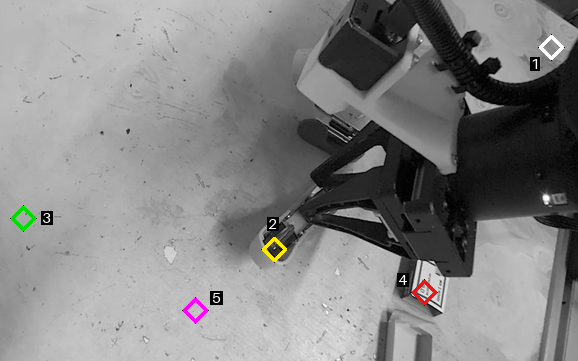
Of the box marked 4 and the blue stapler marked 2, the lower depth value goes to the blue stapler.
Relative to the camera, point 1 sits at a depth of 22.9 in.
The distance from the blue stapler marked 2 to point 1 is 18.6 in.
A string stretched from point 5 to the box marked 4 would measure 7.4 in.
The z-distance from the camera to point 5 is 10.4 in.
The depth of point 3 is 9.1 in.
